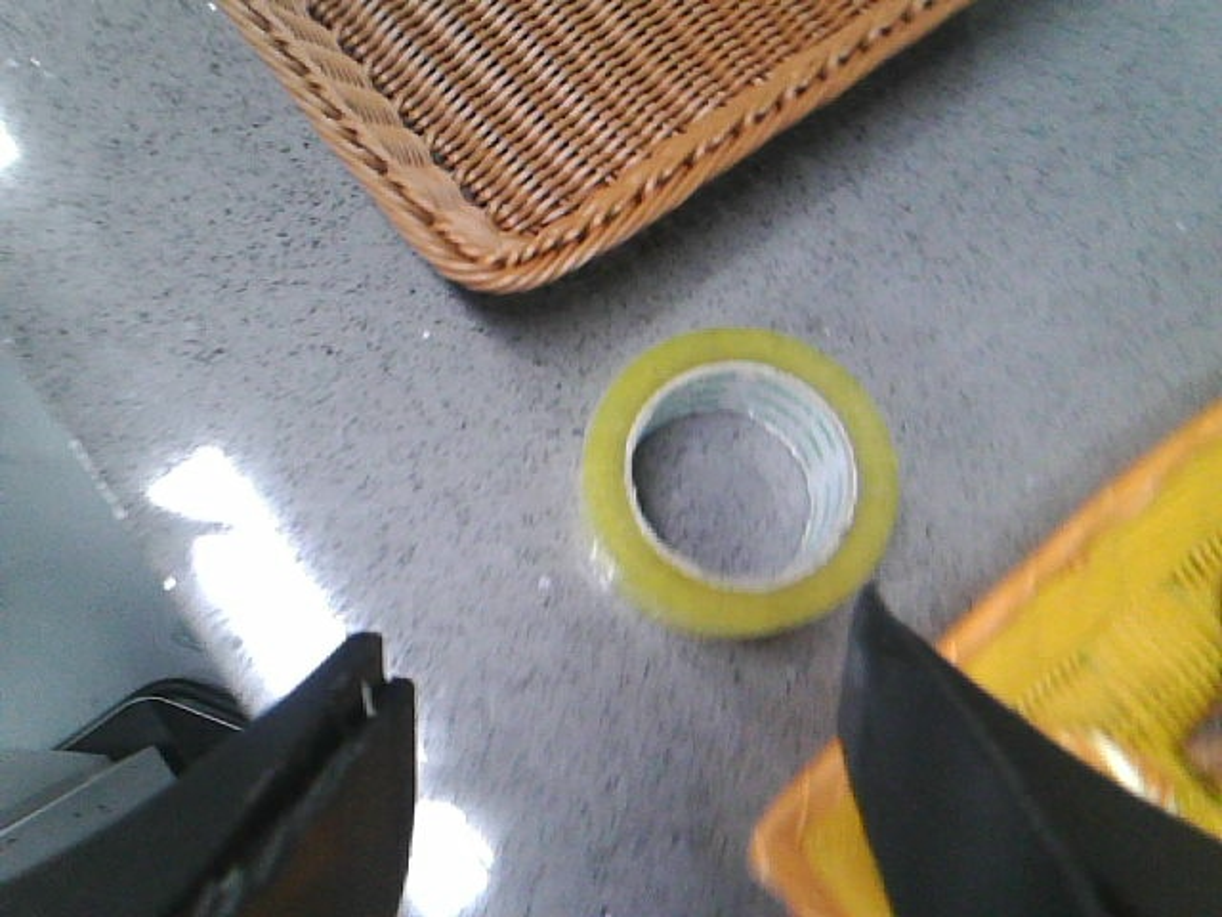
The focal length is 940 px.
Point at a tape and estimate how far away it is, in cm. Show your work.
Pixel: (757, 373)
Opposite edges: (581, 483), (896, 483)
Size in the image = 896 - 581 = 315 px
Actual size ≈ 11.1 cm
Depth = focal length * actual size / size in the image = 940 * 11.1 / 315 = 33.1 cm
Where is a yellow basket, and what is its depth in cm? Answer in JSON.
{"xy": [1096, 639], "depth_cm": 35.9}
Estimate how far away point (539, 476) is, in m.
0.368
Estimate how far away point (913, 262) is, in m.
0.410
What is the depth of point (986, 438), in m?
0.390
